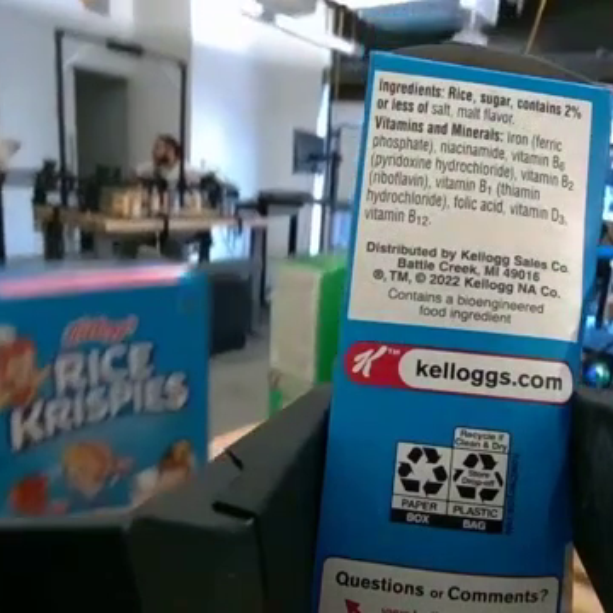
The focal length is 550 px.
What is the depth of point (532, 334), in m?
0.09
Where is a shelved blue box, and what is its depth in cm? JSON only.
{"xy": [77, 401], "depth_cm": 17.8}
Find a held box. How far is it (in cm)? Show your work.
Pixel: (469, 324)
Edge pixels: (342, 331), (579, 352)
Span in pixels = sqrt((579 - 342)^2 + (352 - 331)^2) = 238 px
True span ≈ 3.9 cm
Distance from the camera = focal length * true span / span in pixels = 550 * 3.9 / 238 = 9.0 cm
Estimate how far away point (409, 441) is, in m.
0.09
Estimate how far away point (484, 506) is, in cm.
8.8
